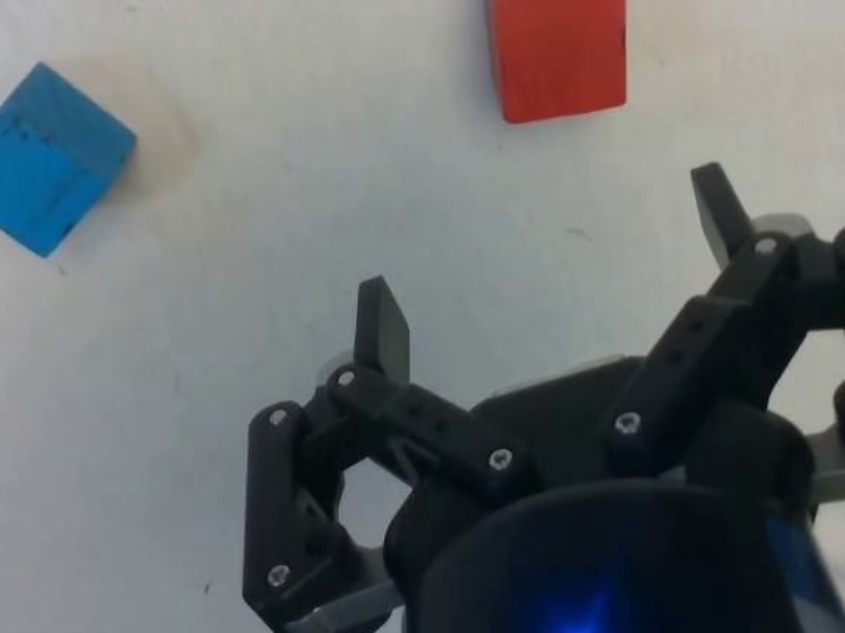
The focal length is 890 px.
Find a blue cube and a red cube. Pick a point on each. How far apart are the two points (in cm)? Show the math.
Blue cube: at (52, 150), depth ~ 35.9 cm
Red cube: at (558, 50), depth ~ 34.1 cm
Offset across the image ~ 20.2 cm
Depth offset = 35.9 - 34.1 = 1.8 cm
Straight-line distance = sqrt(offset across the image**2 + depth offset**2) = sqrt(20.2**2 + 1.8**2) = 20.3 cm
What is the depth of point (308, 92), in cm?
40.0
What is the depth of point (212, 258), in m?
0.45
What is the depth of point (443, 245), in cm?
45.0
